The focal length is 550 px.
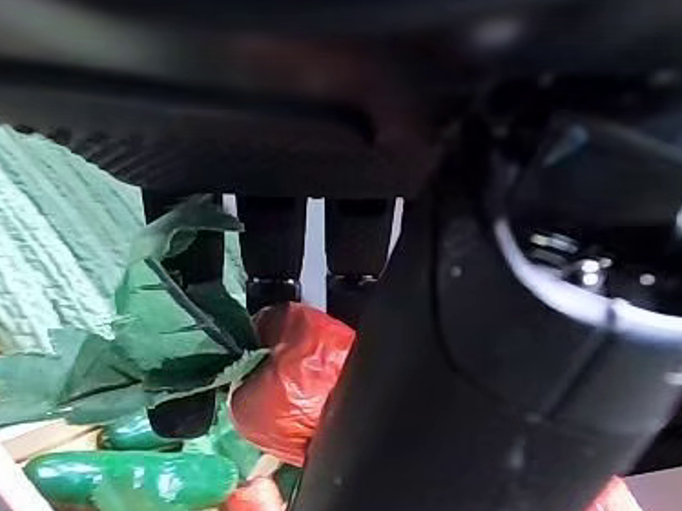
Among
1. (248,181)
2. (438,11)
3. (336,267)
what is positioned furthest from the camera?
(336,267)

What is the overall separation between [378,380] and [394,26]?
1.46 inches

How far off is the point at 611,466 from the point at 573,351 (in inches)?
0.69

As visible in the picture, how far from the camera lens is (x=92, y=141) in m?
0.07

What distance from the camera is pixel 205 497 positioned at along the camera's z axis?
0.36m

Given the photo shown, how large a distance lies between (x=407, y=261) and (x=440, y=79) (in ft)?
0.06

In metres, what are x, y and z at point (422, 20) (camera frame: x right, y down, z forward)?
(0.006, -0.018, 0.047)

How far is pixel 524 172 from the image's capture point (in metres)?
0.06

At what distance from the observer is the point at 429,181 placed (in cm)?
6.6

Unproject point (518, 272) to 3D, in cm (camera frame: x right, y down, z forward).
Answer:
(1.7, 0.2, 5.3)

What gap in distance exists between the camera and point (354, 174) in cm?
7.7

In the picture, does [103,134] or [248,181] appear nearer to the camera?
[103,134]

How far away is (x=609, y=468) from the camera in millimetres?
59

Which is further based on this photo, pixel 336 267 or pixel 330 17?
pixel 336 267

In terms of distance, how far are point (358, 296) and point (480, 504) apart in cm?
8.6

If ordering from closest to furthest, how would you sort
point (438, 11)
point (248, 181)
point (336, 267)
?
point (438, 11) → point (248, 181) → point (336, 267)

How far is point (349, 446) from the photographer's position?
6.8 centimetres

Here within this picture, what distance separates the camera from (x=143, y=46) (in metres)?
0.05

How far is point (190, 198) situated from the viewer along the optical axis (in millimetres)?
115

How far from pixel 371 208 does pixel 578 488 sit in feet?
0.29

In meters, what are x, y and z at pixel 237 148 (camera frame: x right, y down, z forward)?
(-0.012, -0.012, 0.067)
